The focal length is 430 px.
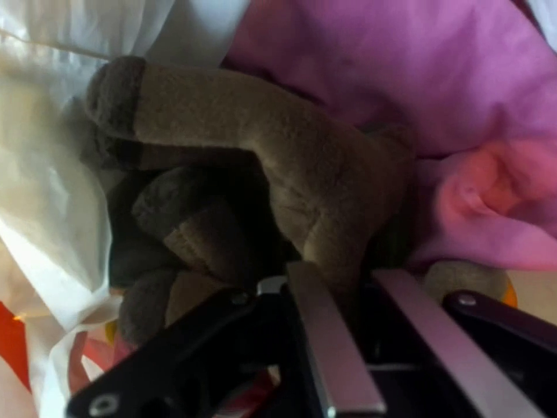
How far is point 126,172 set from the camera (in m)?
0.155

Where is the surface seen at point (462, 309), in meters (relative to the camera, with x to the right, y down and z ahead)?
(0.051, 0.028, 0.122)

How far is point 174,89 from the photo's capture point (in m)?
0.124

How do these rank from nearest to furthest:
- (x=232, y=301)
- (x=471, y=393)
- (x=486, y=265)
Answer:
(x=471, y=393)
(x=232, y=301)
(x=486, y=265)

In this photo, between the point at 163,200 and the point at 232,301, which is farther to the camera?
the point at 163,200

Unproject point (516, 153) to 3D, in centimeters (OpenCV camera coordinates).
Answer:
(7.9, -1.8, 14.9)

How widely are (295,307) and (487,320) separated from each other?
2.05 inches

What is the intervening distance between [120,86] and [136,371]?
0.081 meters

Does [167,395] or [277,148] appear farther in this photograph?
[277,148]

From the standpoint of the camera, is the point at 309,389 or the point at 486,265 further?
the point at 486,265

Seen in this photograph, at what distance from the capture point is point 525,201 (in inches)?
5.95

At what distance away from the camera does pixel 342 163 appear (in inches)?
5.06

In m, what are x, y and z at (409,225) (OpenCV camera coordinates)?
(0.046, 0.006, 0.154)

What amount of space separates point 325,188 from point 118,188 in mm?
80

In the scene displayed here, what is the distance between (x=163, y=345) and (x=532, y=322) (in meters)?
0.094

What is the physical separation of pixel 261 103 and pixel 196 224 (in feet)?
0.161

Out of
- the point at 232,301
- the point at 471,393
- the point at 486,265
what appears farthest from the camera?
the point at 486,265

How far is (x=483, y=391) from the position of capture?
7.9 centimetres

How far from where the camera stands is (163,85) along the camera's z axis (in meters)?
0.124

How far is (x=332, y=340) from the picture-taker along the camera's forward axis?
0.094 meters

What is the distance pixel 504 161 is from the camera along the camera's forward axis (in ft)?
0.495

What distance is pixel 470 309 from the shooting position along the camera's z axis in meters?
0.122

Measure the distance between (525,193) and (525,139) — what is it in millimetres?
18
